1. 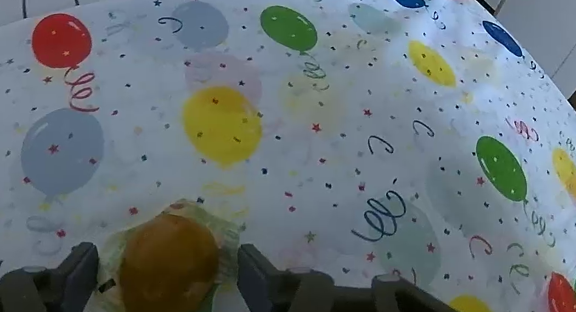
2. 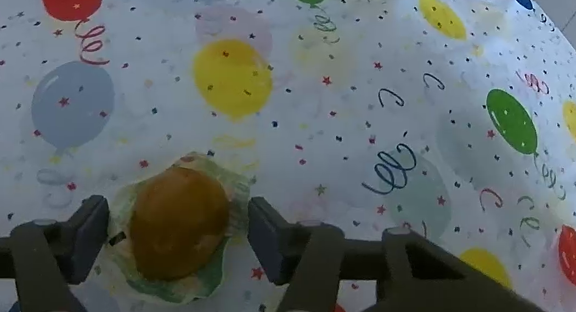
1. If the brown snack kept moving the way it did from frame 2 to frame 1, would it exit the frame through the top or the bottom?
The bottom
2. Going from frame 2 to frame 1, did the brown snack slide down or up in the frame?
Down
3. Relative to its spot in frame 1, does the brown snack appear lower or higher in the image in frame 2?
Higher
